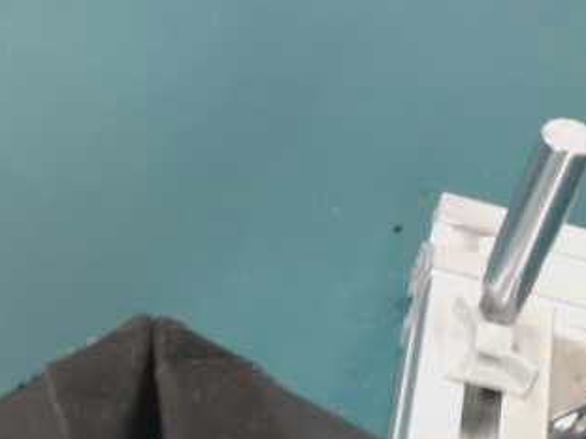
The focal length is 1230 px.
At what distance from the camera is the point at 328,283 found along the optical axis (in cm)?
32.3

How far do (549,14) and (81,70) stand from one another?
167mm

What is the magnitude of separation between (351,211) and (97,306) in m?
0.081

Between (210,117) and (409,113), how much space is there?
0.062 meters

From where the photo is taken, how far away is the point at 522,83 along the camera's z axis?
403 mm

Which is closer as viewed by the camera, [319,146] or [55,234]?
[55,234]

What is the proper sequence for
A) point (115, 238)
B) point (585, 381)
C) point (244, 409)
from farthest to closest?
point (115, 238) > point (585, 381) > point (244, 409)

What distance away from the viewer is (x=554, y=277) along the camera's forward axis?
297mm

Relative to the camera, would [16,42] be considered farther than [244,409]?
Yes

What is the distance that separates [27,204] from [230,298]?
0.061 metres

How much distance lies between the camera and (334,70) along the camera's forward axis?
39.1cm

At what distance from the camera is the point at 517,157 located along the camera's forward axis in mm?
375

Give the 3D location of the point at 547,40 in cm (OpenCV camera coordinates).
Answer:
(8.4, -5.9, 42.4)

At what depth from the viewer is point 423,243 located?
337mm

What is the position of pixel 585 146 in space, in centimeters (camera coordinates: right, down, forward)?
(5.6, -1.4, 24.6)

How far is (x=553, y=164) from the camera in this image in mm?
244

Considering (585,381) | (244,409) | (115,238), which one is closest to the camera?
(244,409)

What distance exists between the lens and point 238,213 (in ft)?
1.102

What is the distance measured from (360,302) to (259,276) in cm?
2.7

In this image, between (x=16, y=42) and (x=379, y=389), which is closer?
(x=379, y=389)

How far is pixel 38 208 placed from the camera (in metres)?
0.323

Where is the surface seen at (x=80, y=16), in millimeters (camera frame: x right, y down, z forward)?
(-67, -64, 387)

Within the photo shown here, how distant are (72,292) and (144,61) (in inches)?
3.90
